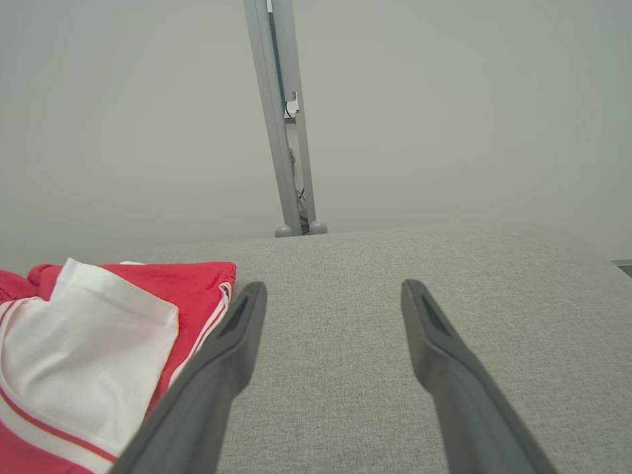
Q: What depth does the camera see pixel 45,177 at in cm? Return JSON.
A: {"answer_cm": 68.6}
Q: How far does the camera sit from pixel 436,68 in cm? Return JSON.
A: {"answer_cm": 59.3}
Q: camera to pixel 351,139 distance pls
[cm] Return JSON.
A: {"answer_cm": 65.8}
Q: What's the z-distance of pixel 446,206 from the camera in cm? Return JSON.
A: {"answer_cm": 72.0}
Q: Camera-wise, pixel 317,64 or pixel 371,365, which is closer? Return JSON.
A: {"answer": "pixel 371,365"}
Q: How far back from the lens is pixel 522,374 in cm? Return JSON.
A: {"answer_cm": 22.5}
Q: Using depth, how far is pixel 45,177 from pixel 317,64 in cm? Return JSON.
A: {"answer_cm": 57.7}
